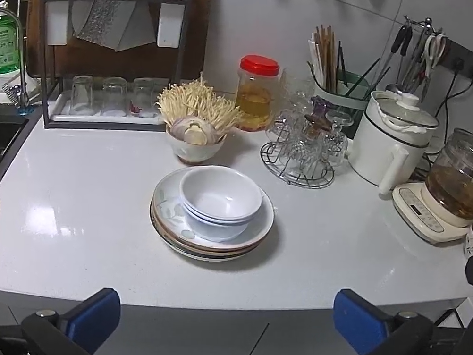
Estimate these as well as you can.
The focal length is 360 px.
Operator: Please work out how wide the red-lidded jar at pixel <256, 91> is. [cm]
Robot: 9.4cm.
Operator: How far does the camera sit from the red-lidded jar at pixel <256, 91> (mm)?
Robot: 805mm.
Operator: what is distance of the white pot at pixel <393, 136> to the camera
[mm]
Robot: 701mm.
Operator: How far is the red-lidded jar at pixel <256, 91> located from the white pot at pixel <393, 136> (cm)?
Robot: 33.2cm.
